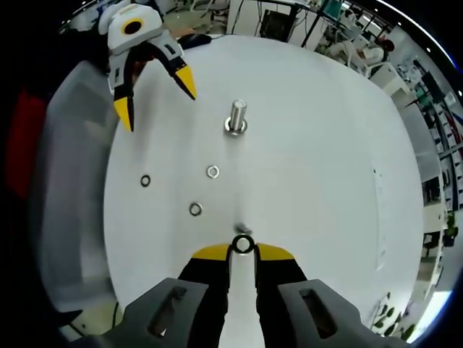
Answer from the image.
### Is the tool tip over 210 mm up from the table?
No.

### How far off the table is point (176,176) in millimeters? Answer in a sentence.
Its height is 0 mm.

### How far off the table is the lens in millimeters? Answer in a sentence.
It's 222 mm up.

